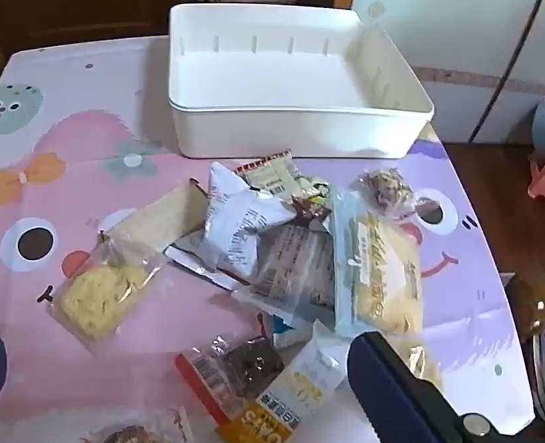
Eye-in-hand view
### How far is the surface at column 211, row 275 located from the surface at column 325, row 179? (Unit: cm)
19.0 cm

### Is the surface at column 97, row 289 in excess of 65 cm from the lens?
no

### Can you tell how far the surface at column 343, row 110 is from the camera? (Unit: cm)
43.7 cm

